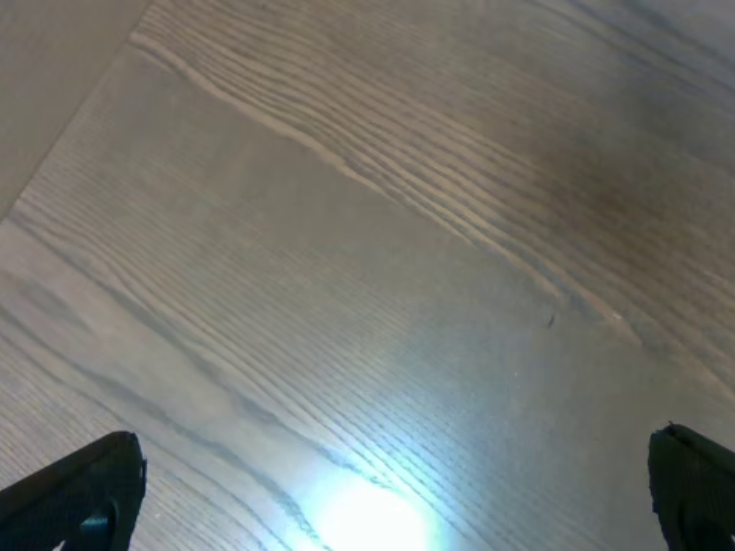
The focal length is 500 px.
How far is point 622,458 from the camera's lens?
32.8cm

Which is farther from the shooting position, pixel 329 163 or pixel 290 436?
pixel 329 163

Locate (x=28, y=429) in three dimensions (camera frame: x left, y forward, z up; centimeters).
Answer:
(28.0, 43.4, -12.8)

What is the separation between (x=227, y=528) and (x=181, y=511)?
40 mm

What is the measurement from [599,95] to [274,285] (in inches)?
11.59

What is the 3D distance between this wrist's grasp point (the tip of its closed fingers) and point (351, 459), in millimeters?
294

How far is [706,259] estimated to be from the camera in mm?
334

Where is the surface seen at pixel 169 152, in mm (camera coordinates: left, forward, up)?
(170, 445, 107)

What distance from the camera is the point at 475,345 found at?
363 mm

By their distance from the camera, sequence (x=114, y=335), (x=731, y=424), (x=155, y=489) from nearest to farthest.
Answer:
(x=731, y=424)
(x=155, y=489)
(x=114, y=335)

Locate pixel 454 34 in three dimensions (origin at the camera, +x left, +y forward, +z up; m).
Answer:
(-0.072, 0.404, 0.199)

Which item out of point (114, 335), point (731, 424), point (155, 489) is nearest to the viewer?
point (731, 424)

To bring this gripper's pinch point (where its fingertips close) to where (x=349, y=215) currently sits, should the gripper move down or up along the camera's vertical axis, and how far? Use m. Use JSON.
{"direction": "up", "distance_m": 0.082}

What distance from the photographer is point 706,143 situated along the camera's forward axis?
34.6cm

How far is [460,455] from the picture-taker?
353 millimetres

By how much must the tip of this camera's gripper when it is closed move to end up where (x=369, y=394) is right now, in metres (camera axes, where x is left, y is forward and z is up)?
(0.005, 0.280, -0.055)

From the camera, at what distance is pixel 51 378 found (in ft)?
1.43

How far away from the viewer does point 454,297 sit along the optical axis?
1.218 ft

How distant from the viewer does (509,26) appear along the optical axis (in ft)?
1.29

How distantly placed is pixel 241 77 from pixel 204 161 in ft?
0.26

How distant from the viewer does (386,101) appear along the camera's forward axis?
0.41 meters

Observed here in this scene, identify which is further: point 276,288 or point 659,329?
point 276,288

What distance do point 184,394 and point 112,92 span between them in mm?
279

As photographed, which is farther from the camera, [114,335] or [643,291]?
[114,335]

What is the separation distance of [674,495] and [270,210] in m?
0.37

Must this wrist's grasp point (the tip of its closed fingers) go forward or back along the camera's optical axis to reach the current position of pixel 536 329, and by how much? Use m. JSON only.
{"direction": "forward", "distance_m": 0.259}
